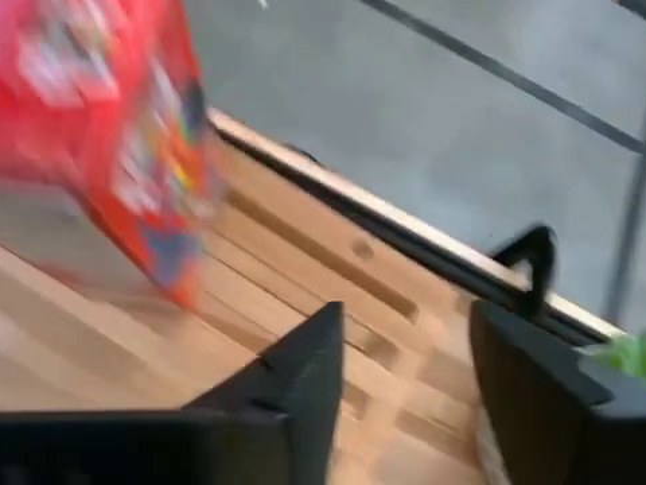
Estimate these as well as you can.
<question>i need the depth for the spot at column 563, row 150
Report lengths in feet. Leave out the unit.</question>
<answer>4.8</answer>
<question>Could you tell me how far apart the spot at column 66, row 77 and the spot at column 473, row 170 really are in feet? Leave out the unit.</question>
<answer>4.6</answer>
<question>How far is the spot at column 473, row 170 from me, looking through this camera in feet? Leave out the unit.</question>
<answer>4.5</answer>
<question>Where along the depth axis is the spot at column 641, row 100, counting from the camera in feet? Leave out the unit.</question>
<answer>5.2</answer>
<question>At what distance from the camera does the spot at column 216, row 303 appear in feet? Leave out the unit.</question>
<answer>0.7</answer>
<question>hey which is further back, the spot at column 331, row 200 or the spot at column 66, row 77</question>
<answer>spot at column 331, row 200</answer>
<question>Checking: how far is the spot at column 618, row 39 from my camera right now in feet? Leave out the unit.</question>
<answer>5.6</answer>
